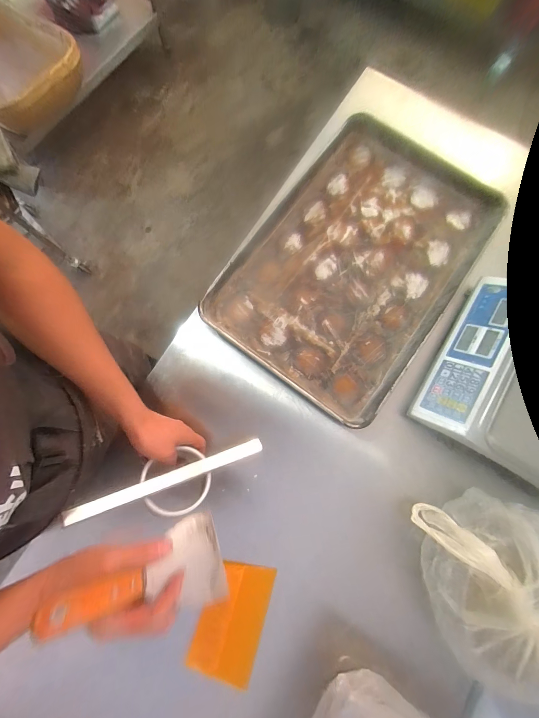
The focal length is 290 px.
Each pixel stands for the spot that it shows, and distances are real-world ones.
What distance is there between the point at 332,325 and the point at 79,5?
220.9cm

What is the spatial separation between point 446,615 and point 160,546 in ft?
1.46

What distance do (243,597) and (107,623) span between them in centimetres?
28.0

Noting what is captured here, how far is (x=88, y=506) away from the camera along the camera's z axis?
39.1cm

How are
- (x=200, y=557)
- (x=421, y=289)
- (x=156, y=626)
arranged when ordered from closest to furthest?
(x=156, y=626) → (x=200, y=557) → (x=421, y=289)

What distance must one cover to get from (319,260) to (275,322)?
0.563 feet

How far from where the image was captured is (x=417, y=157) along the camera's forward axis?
0.70 metres

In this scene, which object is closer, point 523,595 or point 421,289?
point 523,595

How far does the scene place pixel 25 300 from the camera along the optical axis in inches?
12.71

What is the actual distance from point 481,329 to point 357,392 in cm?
26.4

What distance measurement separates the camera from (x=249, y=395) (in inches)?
26.45

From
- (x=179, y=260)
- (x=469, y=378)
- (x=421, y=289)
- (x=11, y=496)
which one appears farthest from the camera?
(x=179, y=260)

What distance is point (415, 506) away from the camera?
534 millimetres

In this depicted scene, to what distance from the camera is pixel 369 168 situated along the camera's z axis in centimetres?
69.2

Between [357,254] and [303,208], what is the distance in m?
0.16

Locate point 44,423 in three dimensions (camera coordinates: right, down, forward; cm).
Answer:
(-25.8, 7.4, 33.8)

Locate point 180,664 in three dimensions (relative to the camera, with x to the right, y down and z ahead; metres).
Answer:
(-0.189, 0.649, 0.627)

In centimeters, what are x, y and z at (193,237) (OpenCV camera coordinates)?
(-39.0, -62.6, 151.8)

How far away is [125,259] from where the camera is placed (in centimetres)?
155.2

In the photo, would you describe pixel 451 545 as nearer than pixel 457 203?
Yes

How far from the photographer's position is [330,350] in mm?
610

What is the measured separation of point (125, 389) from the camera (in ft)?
1.39

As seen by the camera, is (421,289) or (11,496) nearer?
(11,496)
